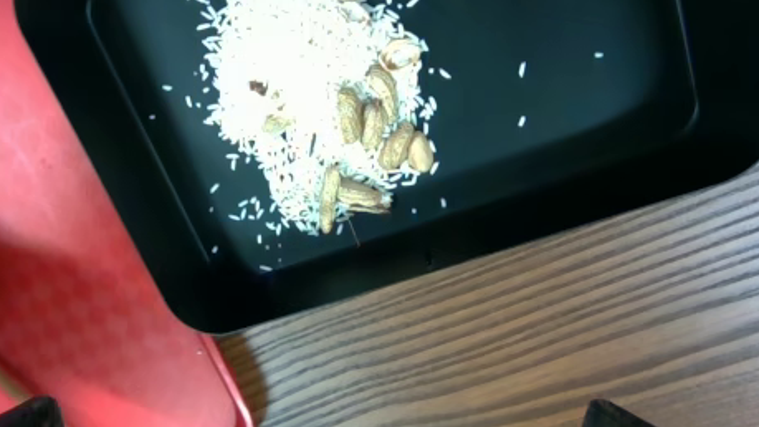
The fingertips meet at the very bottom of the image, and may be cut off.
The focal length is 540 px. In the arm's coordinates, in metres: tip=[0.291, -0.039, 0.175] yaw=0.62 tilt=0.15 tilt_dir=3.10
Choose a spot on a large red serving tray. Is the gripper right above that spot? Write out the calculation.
Large red serving tray: at (12, 245)
Spot straight below the gripper: (368, 178)
Offset right in the picture: about -0.207 m
Offset up in the picture: about -0.050 m
Picture right, in the arm's axes = (cos(yaw), sin(yaw)) = (cos(0.62), sin(0.62)) = (0.814, 0.581)
Picture up, in the arm's axes = (-sin(yaw), cos(yaw)) = (-0.581, 0.814)
Move = offset right * picture right + offset up * picture up = -0.207 * (0.814, 0.581) + (-0.050) * (-0.581, 0.814) = (-0.139, -0.161) m
New position = tip + move = (0.291, -0.039) + (-0.139, -0.161) = (0.152, -0.200) m
Length of the move = sqrt((-0.139)^2 + (-0.161)^2) = 0.213 m
Lined up (within 0.02 m)? 0.213 >= 0.02, so no
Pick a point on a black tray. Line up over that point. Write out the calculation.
Black tray: at (653, 118)
Spot straight below the gripper: (368, 178)
Offset right in the picture: about 0.128 m
Offset up in the picture: about 0.033 m
Picture right, in the arm's axes = (cos(yaw), sin(yaw)) = (cos(0.62), sin(0.62)) = (0.814, 0.581)
Picture up, in the arm's axes = (-sin(yaw), cos(yaw)) = (-0.581, 0.814)
Move = offset right * picture right + offset up * picture up = 0.128 * (0.814, 0.581) + 0.033 * (-0.581, 0.814) = (0.085, 0.101) m
New position = tip + move = (0.291, -0.039) + (0.085, 0.101) = (0.376, 0.062) m
Length of the move = sqrt(0.085^2 + 0.101^2) = 0.132 m
Already lined up (within 0.02 m)? 0.132 >= 0.02, so no
